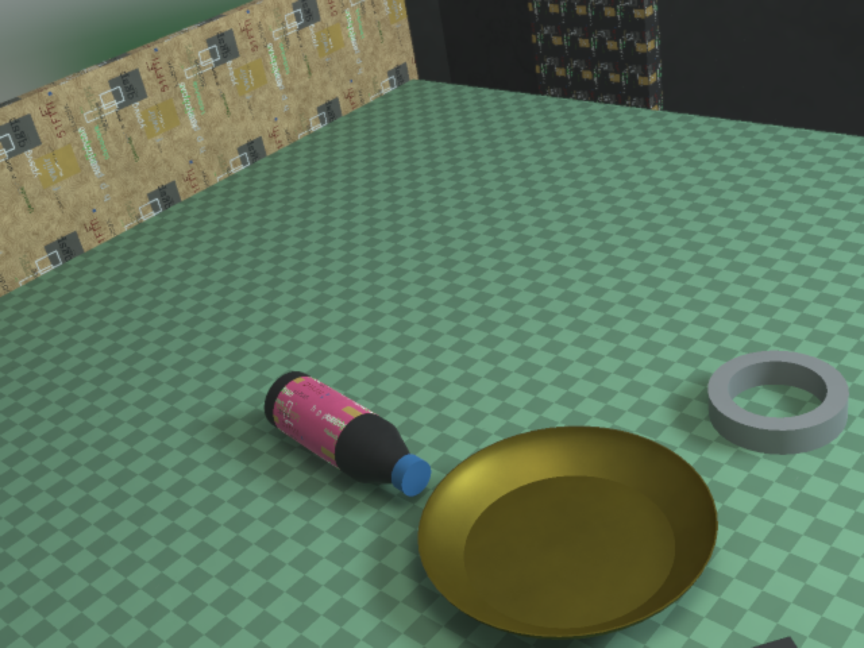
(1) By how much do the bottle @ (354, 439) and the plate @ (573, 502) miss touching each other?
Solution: about 1.7 cm
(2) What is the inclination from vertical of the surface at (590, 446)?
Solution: about 47°
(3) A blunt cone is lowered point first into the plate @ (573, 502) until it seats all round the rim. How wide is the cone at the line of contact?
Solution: about 21.0 cm
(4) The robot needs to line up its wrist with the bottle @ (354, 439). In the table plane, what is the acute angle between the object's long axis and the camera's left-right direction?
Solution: about 48°
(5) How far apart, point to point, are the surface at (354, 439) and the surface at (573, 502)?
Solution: about 17.9 cm
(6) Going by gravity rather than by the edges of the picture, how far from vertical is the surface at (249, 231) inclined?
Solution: about 90°
